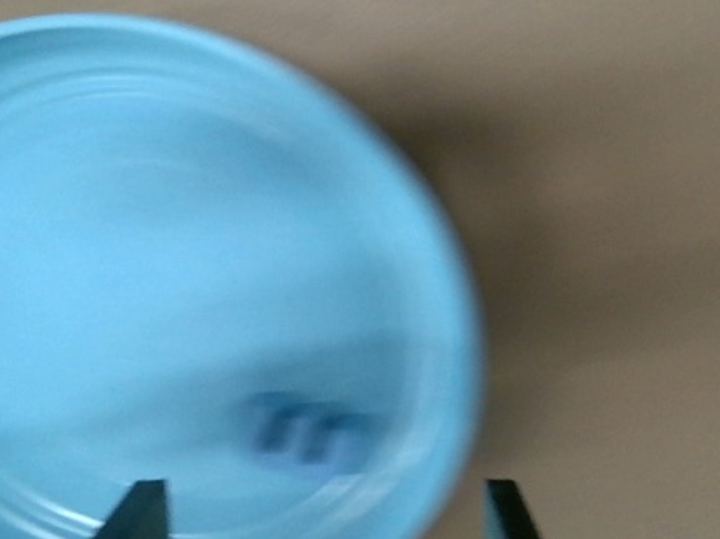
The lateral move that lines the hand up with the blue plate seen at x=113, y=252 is 6.5 cm left.
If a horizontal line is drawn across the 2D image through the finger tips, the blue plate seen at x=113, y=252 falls above it.
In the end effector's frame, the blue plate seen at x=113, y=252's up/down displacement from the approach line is 5.8 cm up.
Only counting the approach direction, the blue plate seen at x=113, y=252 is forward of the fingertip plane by 4.0 cm.
